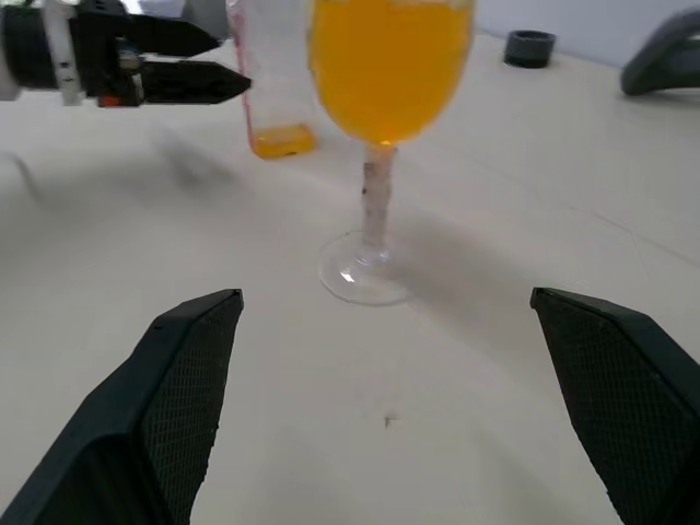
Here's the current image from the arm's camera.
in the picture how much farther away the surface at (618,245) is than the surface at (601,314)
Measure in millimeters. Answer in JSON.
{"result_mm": 198}
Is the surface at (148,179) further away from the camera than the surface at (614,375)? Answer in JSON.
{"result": true}
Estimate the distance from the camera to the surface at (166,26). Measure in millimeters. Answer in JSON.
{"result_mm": 307}
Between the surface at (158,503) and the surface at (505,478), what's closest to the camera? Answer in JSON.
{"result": "surface at (158,503)"}
